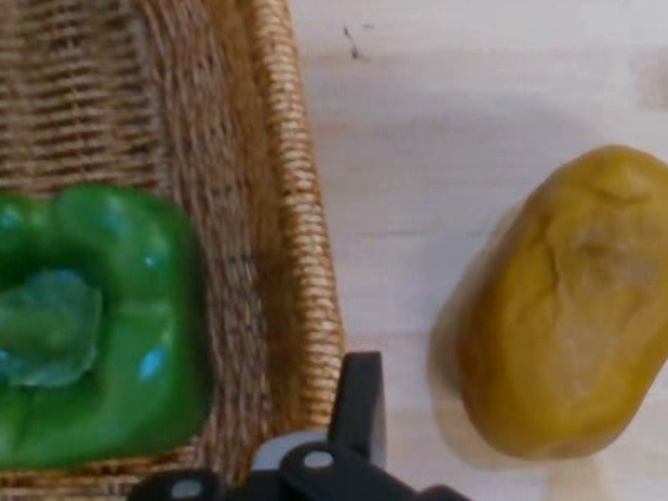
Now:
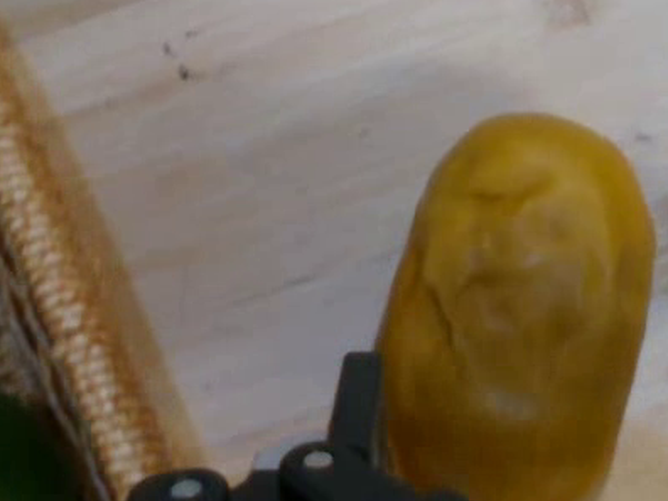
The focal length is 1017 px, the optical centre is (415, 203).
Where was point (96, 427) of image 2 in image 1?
[306, 263]
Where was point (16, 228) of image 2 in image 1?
[280, 109]
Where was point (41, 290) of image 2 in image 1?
[288, 157]
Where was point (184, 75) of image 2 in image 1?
[355, 55]
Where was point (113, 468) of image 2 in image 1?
[311, 294]
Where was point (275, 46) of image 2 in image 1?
[431, 55]
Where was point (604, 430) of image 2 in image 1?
[643, 383]
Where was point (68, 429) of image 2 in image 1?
[215, 284]
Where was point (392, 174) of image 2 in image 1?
[496, 176]
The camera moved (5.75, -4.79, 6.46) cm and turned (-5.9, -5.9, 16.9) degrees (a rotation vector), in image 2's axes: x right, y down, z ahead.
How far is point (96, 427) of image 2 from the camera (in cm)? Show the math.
In image 1: (306, 263)
Lens distortion: small
Without the rotation = (306, 263) rotated by (5.9, 5.9, -16.9) degrees = (416, 173)
Disparity in x = 416 − 96 = 320 px
Pixels from centre = 416 − 415 = 1 px
Depth = (focal length × move right − pixels from centre × move ahead) / disparity = (1017 × 5.75 − 1 × 6.46) / 320 = (5847.75 − 6.46) / 320 = 5841.29 / 320 = 18.3 cm
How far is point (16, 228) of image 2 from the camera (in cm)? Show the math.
In image 1: (280, 109)
Lens distortion: small
Without the rotation = (280, 109) rotated by (5.9, 5.9, -16.9) degrees = (346, 33)
Disparity in x = 346 − 16 = 330 px
Pixels from centre = 346 − 415 = -69 px
Depth = (focal length × move right − pixels from centre × move ahead) / disparity = (1017 × 5.75 − (-69) × 6.46) / 330 = (5847.75 − (-445.74)) / 330 = 6293.49 / 330 = 19.1 cm
